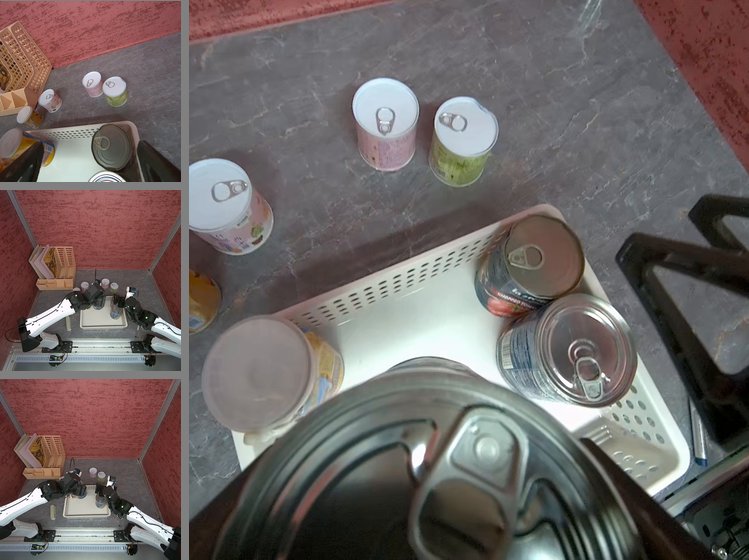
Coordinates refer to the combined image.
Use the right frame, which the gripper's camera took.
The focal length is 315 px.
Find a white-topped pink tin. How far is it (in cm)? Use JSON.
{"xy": [216, 203], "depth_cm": 31.0}
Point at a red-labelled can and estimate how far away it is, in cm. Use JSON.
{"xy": [531, 266], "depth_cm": 27.4}
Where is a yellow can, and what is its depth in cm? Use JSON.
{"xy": [270, 373], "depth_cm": 19.7}
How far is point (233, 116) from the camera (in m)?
0.40
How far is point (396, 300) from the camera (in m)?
0.36
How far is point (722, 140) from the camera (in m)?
0.48
